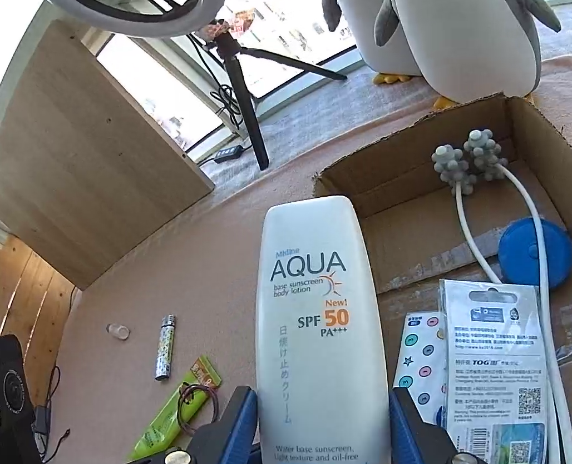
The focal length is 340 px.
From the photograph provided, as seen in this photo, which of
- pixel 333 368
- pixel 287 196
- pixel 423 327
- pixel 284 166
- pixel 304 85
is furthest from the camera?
pixel 304 85

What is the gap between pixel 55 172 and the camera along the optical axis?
548mm

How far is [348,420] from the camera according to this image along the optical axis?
0.094m

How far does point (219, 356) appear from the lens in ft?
1.029

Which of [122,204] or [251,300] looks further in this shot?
[122,204]

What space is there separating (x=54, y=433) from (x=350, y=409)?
0.776m

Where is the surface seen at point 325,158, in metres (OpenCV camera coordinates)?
(0.043, -0.085, 0.387)

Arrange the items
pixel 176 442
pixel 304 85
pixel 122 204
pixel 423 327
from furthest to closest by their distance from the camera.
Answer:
pixel 122 204
pixel 304 85
pixel 176 442
pixel 423 327

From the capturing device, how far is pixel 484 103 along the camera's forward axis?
20.1 centimetres

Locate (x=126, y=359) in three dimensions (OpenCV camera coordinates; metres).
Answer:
(-0.240, 0.174, 0.443)

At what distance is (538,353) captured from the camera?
0.414ft

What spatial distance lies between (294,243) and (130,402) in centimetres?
39.1

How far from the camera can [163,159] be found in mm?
510

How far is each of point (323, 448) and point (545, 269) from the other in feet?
0.511

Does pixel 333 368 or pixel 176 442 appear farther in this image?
pixel 176 442

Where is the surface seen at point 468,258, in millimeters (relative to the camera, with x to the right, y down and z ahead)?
(121, 13, 206)

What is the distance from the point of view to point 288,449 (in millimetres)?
95

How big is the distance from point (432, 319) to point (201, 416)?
0.769ft

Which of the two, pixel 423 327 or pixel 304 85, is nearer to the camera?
pixel 423 327

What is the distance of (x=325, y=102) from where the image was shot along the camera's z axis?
1.589ft

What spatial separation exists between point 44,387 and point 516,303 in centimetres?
96.8

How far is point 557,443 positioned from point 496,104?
21.4 centimetres

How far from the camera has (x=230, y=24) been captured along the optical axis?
0.391 meters
